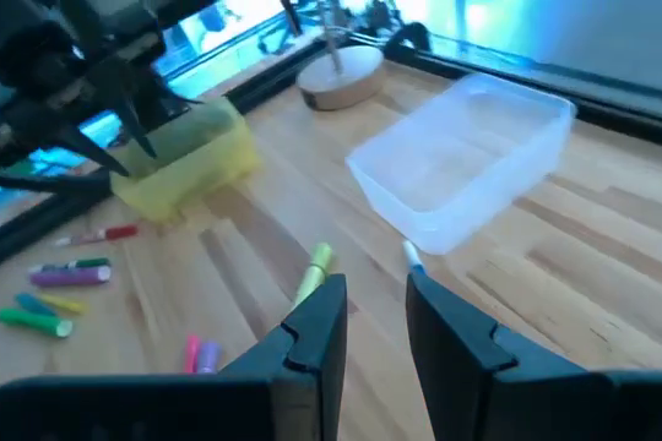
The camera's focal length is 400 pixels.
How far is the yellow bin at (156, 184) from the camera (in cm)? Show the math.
Actual size: about 18.2 cm
Edges: (120, 196), (247, 125)
Apparent size = sqrt((247 - 120)^2 + (196 - 125)^2) = 145 px
Depth = focal length * actual size / apparent size = 400 * 18.2 / 145 = 50.2 cm
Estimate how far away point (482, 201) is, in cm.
34.4
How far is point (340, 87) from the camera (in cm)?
57.9
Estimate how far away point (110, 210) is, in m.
0.594
